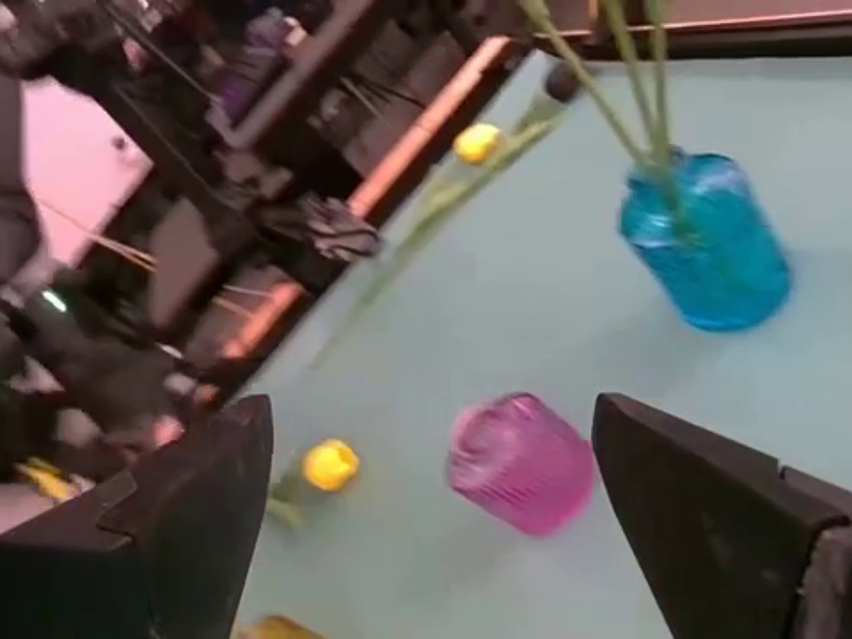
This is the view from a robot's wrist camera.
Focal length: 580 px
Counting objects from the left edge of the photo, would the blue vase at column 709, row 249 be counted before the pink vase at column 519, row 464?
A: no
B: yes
A
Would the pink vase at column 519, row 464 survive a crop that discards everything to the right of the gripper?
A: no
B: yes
A
